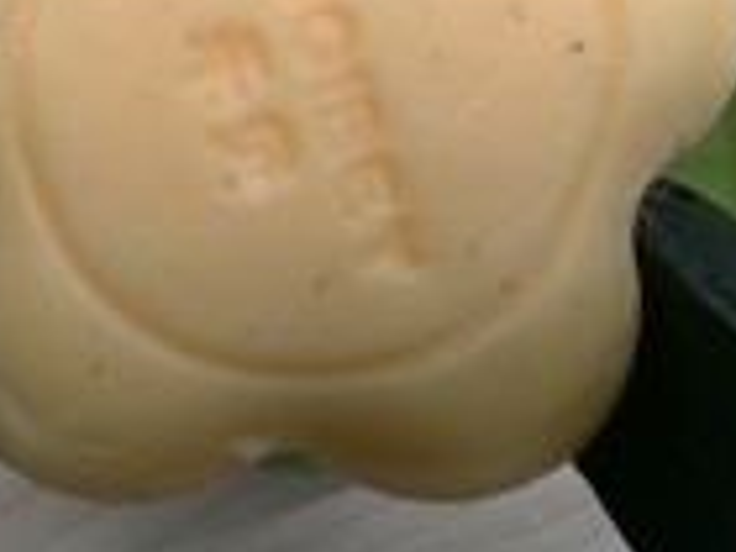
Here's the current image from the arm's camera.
Q: What depth would a depth sensor at the camera report for the orange flower-shaped soap at column 286, row 55?
A: From the viewpoint of this photo, the orange flower-shaped soap at column 286, row 55 is 2.7 inches away.
Q: How far is it from point column 417, row 7 over to the orange flower-shaped soap at column 286, row 55?
A: The segment joining point column 417, row 7 and the orange flower-shaped soap at column 286, row 55 has a length of 0.3 inches.
Q: Could you work out the distance between point column 565, row 2 and point column 601, row 254?
A: The actual distance between point column 565, row 2 and point column 601, row 254 is close to 0.6 inches.
Q: Compute the depth of point column 312, row 86 in camera coordinates.
A: The estimated depth of point column 312, row 86 from the camera is 2.7 inches.
Q: What's the distance from my viewpoint to point column 549, row 134?
A: Seen from the camera, point column 549, row 134 lies at a depth of 2.8 inches.
